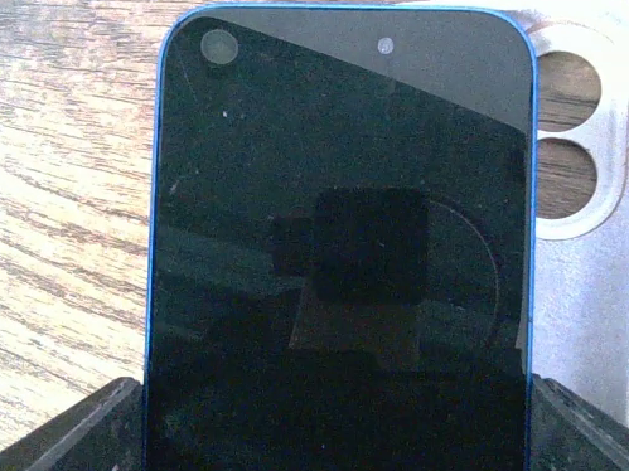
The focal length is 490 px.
Pixel (530,320) sits 8.7 cm from the camera.
Looking through the camera, pixel (311,37) is about 9.3 cm away.
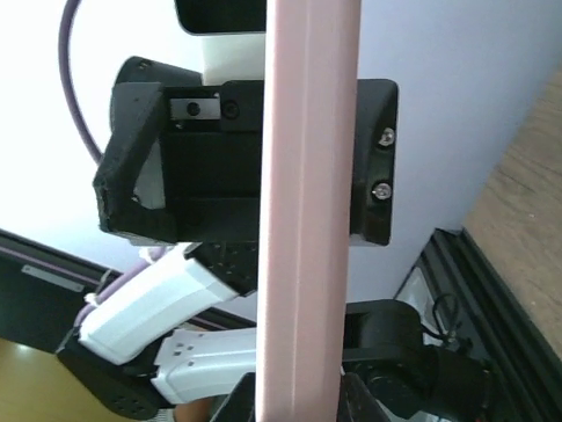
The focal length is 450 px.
Pixel (74,267) sits 75.4 cm from the camera.
Looking through the camera, pixel (150,277) is about 37.2 cm away.
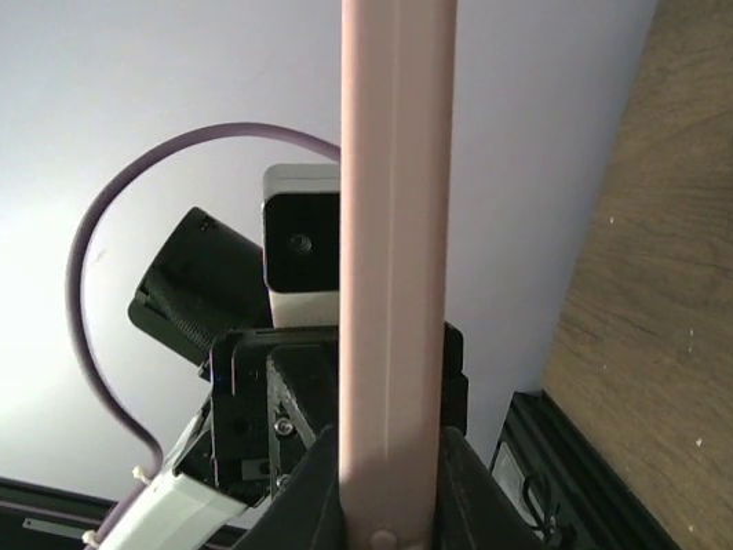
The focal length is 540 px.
Pixel (527,455) sits 62.1 cm from the camera.
Looking through the camera, pixel (569,168) is about 65.7 cm away.
